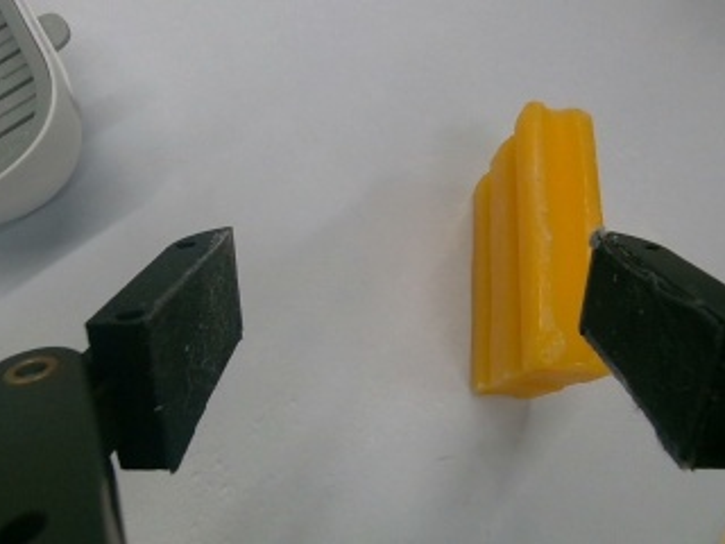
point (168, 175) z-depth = 24 cm
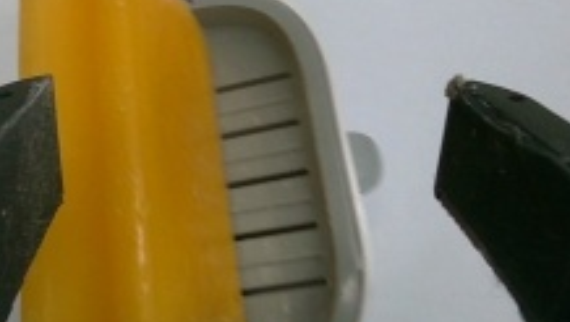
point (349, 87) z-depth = 25 cm
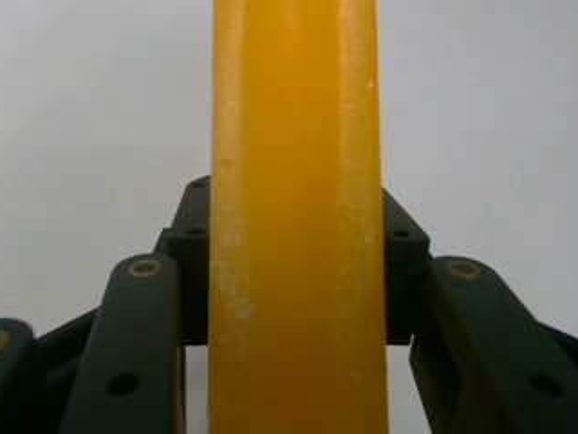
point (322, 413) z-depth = 7 cm
